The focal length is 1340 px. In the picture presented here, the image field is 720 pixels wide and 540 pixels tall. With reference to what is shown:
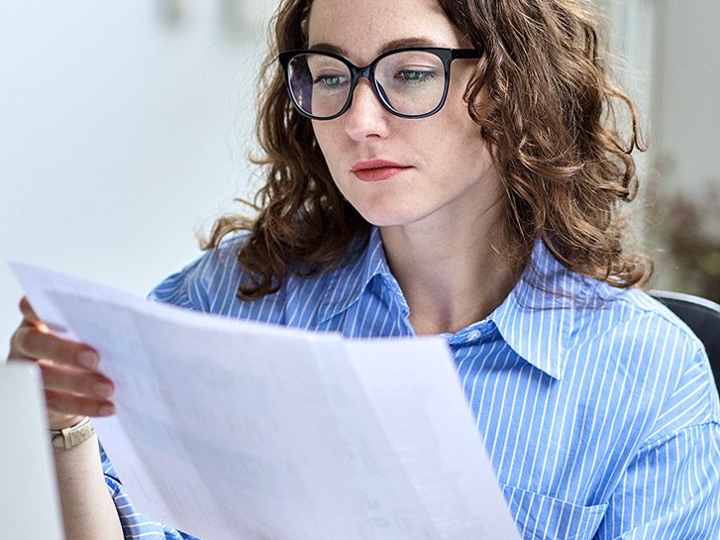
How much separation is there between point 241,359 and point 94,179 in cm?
221

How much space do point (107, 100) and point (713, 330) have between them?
1877 millimetres

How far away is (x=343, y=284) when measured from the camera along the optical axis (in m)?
1.20

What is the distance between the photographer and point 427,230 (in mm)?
1164

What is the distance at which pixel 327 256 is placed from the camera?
47.9 inches

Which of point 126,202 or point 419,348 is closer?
point 419,348

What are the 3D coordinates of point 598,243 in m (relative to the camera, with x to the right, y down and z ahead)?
(0.21, -0.02, 1.18)

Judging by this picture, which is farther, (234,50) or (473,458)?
(234,50)

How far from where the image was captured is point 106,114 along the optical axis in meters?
2.79

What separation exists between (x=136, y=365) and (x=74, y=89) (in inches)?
83.8

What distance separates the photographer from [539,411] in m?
1.06

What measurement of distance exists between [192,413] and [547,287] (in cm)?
50

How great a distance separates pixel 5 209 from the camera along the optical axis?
8.77 feet

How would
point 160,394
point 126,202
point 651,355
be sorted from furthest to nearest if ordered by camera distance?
point 126,202 → point 651,355 → point 160,394

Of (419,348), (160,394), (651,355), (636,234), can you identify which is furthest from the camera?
(636,234)

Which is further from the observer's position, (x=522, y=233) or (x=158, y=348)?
(x=522, y=233)

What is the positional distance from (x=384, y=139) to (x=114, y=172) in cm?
183

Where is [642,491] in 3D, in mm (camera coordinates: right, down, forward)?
(214, 168, 1012)

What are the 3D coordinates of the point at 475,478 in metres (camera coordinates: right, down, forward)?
(0.06, 0.10, 0.66)

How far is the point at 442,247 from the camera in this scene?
1177 millimetres

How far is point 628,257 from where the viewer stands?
4.03ft

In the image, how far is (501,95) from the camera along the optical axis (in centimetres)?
110

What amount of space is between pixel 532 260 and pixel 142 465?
46 centimetres
